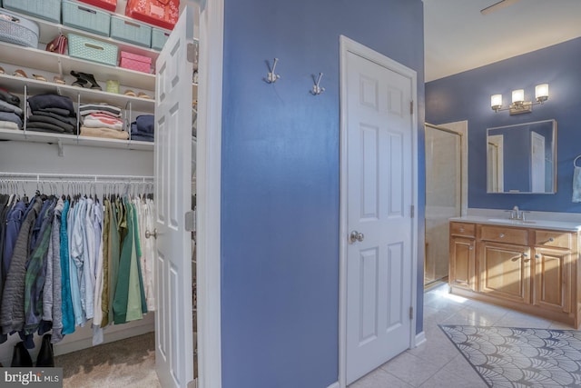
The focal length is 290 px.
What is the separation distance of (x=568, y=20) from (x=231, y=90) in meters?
3.30

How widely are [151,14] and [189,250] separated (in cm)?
183

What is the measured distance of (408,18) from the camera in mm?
2219

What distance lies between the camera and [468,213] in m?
3.72

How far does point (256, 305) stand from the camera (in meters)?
1.41

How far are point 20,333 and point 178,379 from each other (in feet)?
3.37

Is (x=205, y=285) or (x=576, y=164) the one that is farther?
(x=576, y=164)

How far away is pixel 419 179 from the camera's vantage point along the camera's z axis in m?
2.33

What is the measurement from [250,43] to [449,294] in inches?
135

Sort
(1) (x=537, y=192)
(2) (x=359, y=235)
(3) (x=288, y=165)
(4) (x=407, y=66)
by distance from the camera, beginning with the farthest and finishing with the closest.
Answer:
1. (1) (x=537, y=192)
2. (4) (x=407, y=66)
3. (2) (x=359, y=235)
4. (3) (x=288, y=165)

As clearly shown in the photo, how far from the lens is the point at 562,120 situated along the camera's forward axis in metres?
3.04

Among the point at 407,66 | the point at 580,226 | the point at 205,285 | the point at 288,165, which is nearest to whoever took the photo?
the point at 205,285

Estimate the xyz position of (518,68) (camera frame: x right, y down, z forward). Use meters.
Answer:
(2.61, -1.43, 3.31)

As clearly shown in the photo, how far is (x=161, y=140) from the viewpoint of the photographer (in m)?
1.76

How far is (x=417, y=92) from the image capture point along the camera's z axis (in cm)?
230

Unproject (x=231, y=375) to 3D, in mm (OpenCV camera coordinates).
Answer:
(-271, 840, 1343)

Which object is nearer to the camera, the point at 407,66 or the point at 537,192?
the point at 407,66

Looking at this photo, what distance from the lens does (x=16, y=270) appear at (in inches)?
62.8

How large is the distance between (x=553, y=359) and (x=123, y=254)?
123 inches

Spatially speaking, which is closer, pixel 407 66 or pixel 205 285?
pixel 205 285

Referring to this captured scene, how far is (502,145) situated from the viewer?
3.41 m

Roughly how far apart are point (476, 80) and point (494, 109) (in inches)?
18.7

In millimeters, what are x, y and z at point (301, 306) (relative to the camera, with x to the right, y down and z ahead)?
(62, 614, 1583)
